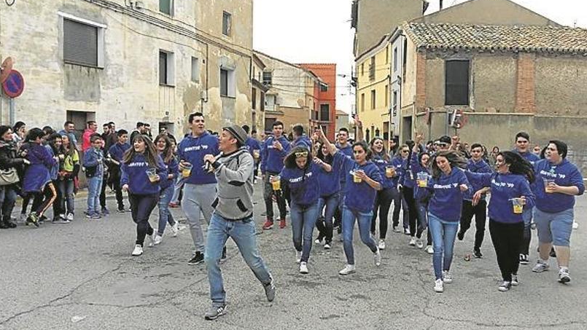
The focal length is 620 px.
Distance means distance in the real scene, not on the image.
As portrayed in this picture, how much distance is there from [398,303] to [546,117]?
23.5 metres

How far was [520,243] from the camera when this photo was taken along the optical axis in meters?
7.11

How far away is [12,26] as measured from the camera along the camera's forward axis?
15480 millimetres

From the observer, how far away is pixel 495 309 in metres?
6.26

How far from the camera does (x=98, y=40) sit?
1936 centimetres

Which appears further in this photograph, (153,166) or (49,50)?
(49,50)

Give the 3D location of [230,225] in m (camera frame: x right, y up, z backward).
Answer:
(-0.60, -0.58, -5.90)

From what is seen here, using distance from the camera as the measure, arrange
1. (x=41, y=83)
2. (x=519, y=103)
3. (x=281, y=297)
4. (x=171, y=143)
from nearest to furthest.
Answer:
(x=281, y=297) → (x=171, y=143) → (x=41, y=83) → (x=519, y=103)

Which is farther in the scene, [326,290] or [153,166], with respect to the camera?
[153,166]

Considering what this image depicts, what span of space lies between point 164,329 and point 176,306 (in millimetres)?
748

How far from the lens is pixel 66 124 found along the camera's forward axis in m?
13.6

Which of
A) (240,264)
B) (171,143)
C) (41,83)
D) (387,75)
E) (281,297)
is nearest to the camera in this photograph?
(281,297)

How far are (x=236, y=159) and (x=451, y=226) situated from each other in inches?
110

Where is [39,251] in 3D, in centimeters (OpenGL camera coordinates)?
(-351, -120, -851)

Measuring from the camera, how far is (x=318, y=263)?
8.34 m

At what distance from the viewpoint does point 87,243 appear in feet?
30.4

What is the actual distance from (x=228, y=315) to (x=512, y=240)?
3394 millimetres

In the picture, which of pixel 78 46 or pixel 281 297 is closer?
pixel 281 297

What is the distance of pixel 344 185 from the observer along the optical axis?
9.04m

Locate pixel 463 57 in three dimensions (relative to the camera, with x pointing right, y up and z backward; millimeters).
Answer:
(7662, 4833, -27864)

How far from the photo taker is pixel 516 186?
7.00m

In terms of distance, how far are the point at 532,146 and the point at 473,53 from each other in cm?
487

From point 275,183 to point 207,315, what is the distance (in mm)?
3060
